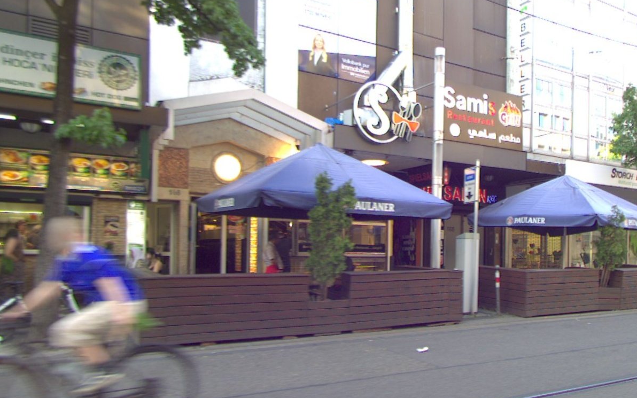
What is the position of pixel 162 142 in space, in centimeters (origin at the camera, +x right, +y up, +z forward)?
(-354, 122, 1286)

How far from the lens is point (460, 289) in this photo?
35.5 feet

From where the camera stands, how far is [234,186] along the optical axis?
9781 millimetres

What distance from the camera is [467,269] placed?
10.9m

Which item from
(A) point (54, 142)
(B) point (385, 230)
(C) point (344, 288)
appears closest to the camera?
(A) point (54, 142)

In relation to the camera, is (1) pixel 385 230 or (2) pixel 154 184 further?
(1) pixel 385 230

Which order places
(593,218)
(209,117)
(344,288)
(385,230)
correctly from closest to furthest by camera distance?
(344,288)
(593,218)
(209,117)
(385,230)

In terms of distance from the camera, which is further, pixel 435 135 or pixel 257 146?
pixel 257 146

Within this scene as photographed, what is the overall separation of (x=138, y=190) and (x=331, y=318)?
240 inches

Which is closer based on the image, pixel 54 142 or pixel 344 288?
pixel 54 142

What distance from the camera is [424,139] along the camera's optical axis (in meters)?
13.1

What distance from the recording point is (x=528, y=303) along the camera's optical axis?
1073 centimetres

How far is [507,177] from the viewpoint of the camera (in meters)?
17.4

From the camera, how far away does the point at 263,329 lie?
8.22 m

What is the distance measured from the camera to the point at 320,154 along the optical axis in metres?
10.6

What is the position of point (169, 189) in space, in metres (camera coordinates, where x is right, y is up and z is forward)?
(-3.42, 0.19, 12.87)

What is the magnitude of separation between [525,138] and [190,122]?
11.5 metres

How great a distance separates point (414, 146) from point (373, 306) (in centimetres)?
516

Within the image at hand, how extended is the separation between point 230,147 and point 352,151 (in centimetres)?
310

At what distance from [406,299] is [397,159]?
5.28 metres

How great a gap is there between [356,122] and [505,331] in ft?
19.2

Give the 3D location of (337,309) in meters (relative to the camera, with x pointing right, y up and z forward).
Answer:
(0.33, -1.78, 8.79)

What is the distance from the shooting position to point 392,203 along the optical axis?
9.64 metres
